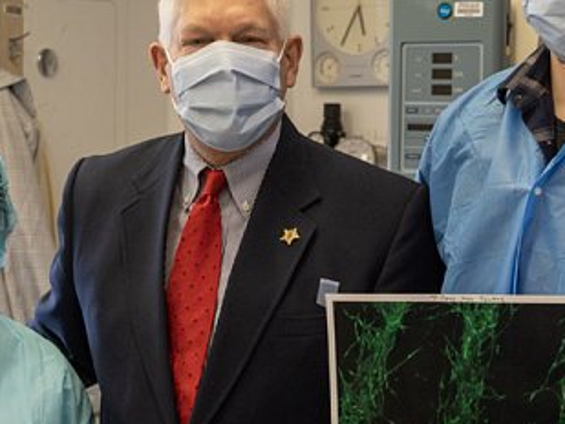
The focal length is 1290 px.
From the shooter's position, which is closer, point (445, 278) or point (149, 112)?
point (445, 278)

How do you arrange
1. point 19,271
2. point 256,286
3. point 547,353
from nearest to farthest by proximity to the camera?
1. point 547,353
2. point 256,286
3. point 19,271

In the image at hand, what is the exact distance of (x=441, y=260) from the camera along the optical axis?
1.77 meters

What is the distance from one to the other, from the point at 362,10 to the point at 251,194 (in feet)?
7.25

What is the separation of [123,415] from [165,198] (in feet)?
1.00

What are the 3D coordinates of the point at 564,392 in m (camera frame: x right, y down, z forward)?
(0.31, 0.20, 1.43)

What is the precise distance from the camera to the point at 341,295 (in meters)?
1.49

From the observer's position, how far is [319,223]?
1.74 m

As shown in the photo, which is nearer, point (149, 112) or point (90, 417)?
point (90, 417)

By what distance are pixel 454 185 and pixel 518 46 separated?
1.26 m

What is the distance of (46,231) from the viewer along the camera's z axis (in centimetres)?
392

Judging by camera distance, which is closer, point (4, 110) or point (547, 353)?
point (547, 353)

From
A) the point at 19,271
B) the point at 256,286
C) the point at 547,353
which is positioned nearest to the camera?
the point at 547,353

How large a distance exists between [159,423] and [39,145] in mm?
2391

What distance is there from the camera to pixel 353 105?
157 inches

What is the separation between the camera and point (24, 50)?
3.91 m

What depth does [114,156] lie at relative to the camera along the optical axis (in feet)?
6.29

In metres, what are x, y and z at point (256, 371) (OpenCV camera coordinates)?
(-0.03, 0.21, 1.67)

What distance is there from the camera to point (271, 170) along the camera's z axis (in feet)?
5.86

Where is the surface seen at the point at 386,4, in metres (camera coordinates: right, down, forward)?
(0.31, -0.62, 3.84)

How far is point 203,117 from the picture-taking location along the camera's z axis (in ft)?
5.72

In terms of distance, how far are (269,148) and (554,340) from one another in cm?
56

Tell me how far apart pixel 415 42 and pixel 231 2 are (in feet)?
3.99
